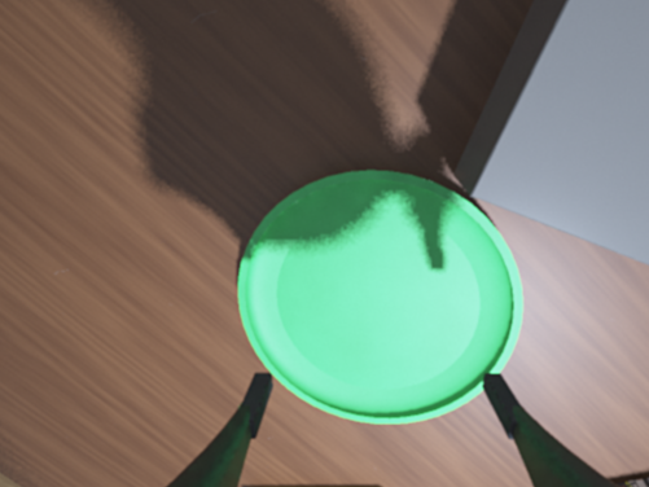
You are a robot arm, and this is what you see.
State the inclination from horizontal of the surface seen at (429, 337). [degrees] 0 degrees
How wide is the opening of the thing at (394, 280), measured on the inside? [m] 0.148 m
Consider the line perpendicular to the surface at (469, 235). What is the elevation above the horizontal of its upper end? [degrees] 70 degrees
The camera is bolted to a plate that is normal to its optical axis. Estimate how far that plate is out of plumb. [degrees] 67 degrees
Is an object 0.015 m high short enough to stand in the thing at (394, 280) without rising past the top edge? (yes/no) No
